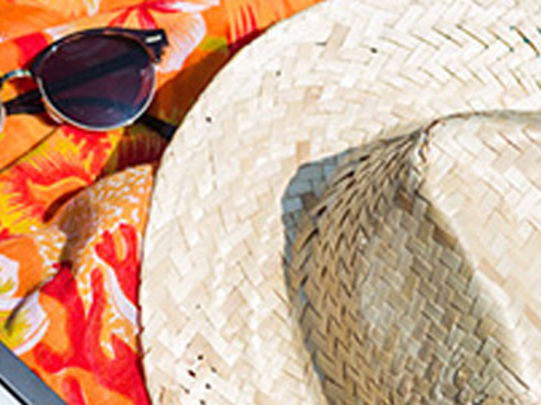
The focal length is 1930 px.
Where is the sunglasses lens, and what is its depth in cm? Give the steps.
Pixel: (97, 79)
Edges: (36, 76), (154, 82)
Size in the image = √((154 - 36)² + (82 - 76)²) = 118 px
Real size ≈ 5.0 cm
Depth = focal length × real size / size in the image = 1930 × 5.0 / 118 = 81.8 cm
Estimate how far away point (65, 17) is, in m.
0.85
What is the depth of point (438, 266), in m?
0.67
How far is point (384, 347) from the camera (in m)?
0.69
